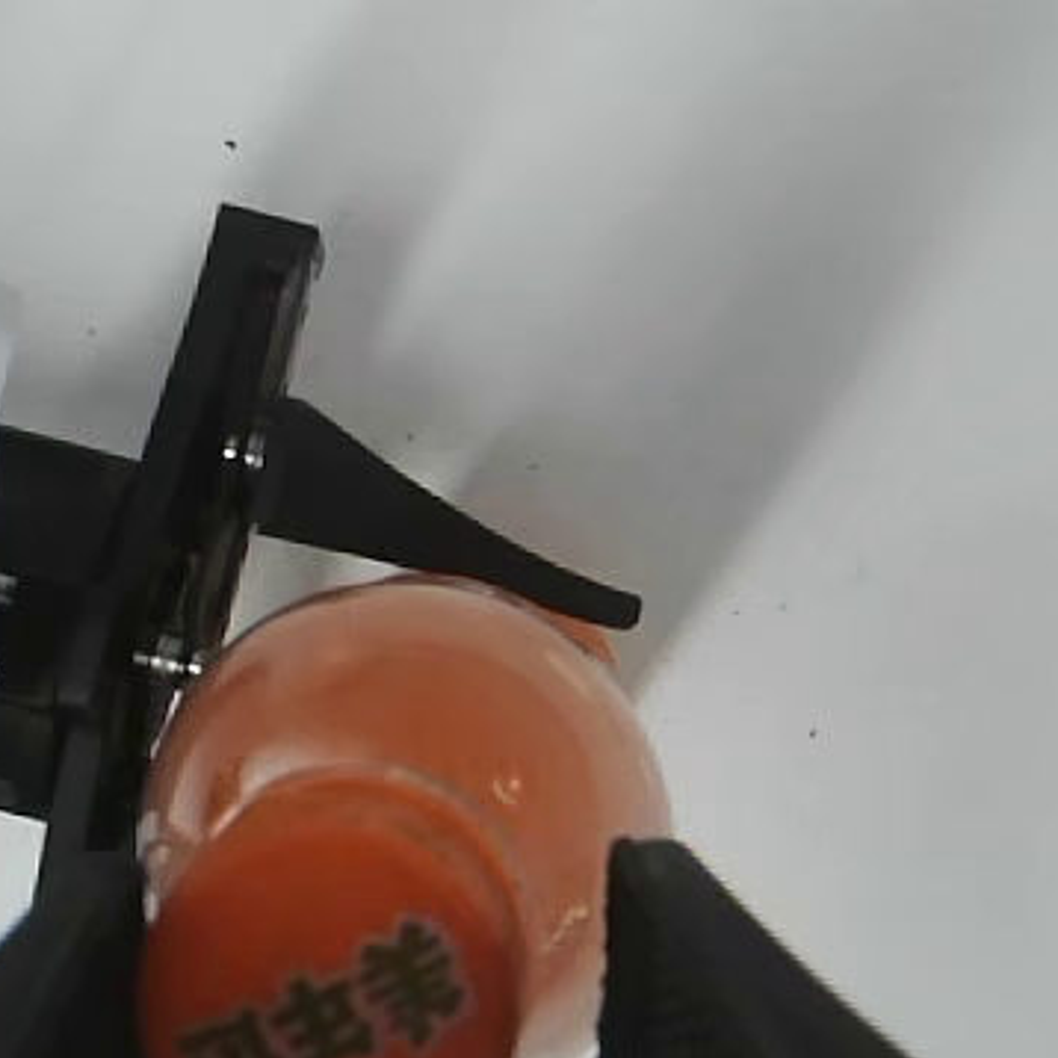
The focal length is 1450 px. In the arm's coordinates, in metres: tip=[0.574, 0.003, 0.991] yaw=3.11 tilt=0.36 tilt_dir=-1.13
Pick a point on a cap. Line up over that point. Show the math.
Cap: at (326, 1021)
Where the gripper would land: (377, 958)
Error right in the picture ≈ -0.001 m
Error up in the picture ≈ 0.001 m
Picture right, in the arm's axes = (cos(yaw), sin(yaw)) = (cos(3.11), sin(3.11)) = (-1.000, 0.032)
Picture up, in the arm's axes = (-sin(yaw), cos(yaw)) = (-0.032, -1.000)
Move = error right × picture right + error up × picture up = -0.001 × (-1.000, 0.032) + 0.001 × (-0.032, -1.000) = (0.001, -0.001) m
Goal = tip + move = (0.574, 0.003) + (0.001, -0.001) = (0.575, 0.002) m
Distance to move = √(0.001² + (-0.001)²) = 0.001 m
Lined up before the move (within 0.02 m)? 0.001 < 0.02, so yes
